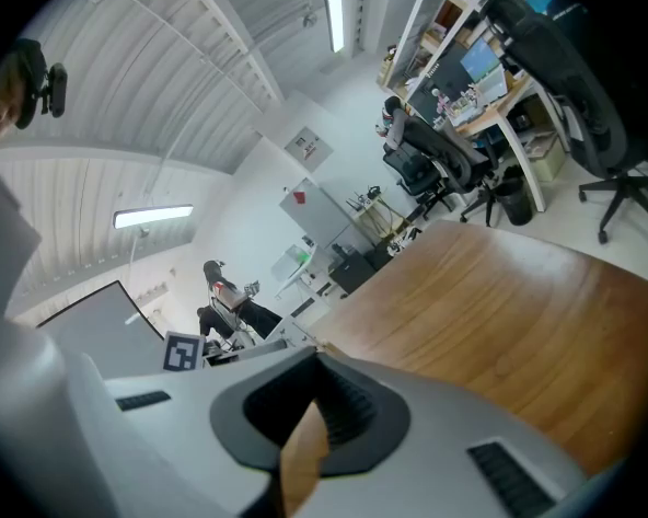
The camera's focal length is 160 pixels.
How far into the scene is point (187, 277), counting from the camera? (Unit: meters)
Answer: 3.18 metres.
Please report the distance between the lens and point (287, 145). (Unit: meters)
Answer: 2.23 metres.
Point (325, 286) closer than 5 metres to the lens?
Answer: Yes.
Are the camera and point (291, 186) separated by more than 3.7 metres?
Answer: No.
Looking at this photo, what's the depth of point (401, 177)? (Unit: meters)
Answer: 2.25 metres.
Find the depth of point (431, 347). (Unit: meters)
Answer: 0.18 metres.
